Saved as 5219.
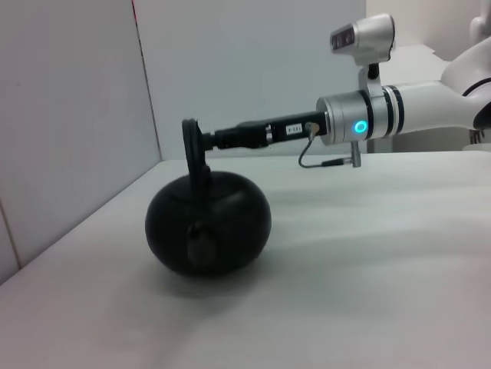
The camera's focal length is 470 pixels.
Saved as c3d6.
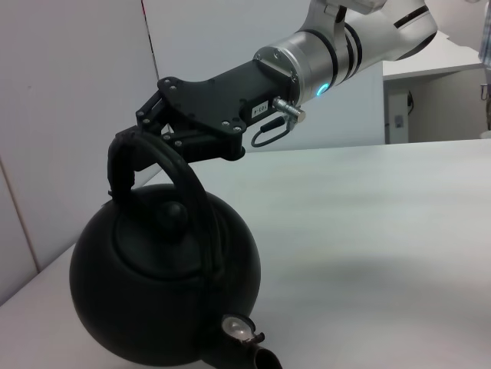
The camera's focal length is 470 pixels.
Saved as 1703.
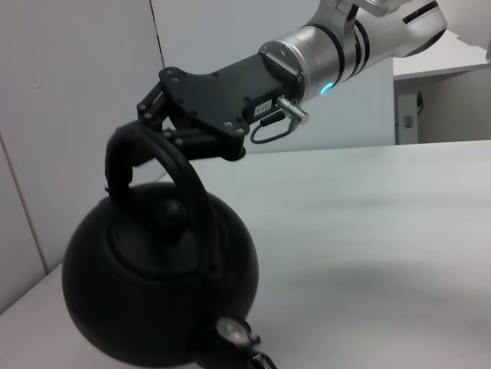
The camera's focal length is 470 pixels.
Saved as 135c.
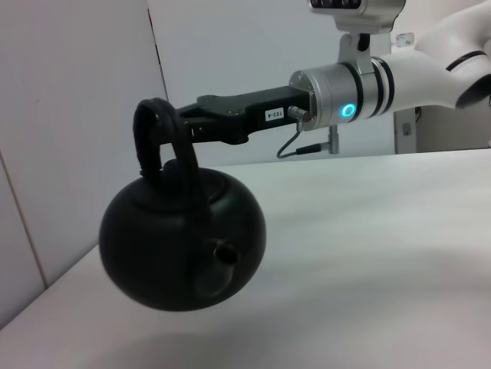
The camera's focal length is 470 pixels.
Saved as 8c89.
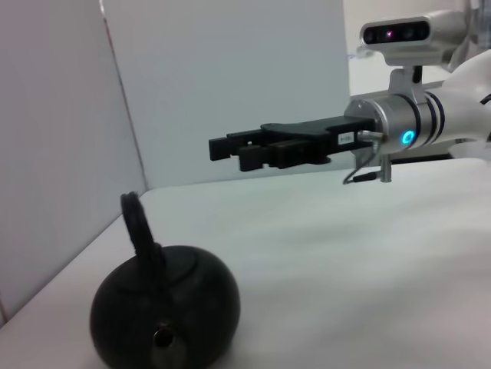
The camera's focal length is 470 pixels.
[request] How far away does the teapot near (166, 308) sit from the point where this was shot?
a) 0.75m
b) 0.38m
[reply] b)
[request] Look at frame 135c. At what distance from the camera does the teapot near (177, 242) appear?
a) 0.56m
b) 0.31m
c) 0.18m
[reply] b)
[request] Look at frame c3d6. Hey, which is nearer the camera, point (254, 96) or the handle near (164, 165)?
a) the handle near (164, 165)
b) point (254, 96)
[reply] a)
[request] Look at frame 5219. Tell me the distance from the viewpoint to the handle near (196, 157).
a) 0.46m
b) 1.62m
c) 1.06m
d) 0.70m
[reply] a)
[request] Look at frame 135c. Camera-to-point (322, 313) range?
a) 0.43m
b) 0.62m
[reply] a)
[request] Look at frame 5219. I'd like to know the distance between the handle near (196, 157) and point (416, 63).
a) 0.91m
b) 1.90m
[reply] b)
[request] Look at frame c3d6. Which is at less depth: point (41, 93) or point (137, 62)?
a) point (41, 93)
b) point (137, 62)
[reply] a)
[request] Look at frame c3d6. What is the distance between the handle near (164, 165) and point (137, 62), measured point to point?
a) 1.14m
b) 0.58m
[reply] b)
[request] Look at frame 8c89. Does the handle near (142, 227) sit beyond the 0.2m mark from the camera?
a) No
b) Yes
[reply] b)
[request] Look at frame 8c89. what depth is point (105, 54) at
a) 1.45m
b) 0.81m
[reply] b)
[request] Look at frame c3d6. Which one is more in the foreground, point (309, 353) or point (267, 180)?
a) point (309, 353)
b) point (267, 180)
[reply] a)
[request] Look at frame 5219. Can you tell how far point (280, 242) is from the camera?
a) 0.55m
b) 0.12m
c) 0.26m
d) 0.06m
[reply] a)
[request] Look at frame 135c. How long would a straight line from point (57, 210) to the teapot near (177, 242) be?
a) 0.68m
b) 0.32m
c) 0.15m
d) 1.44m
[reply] b)
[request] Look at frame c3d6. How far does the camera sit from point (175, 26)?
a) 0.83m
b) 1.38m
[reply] a)
